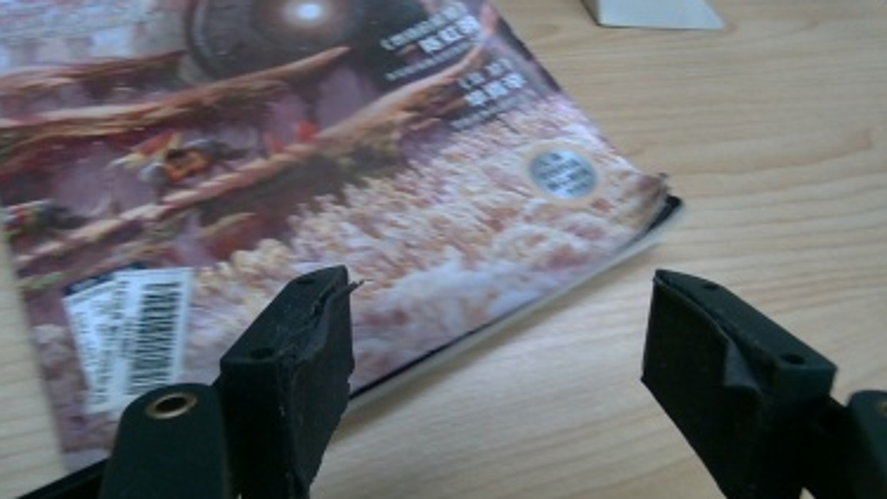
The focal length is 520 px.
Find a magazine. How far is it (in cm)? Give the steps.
Location: (244, 138)
Edges: (7, 232), (561, 90)
Size in the image = √((561 - 7)² + (232 - 90)²) = 572 px
Physical size ≈ 18.8 cm
Distance from the camera = focal length · physical size / size in the image = 520 · 18.8 / 572 = 17.1 cm
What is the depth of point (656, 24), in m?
0.282
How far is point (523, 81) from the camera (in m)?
0.202
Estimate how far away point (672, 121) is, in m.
0.233
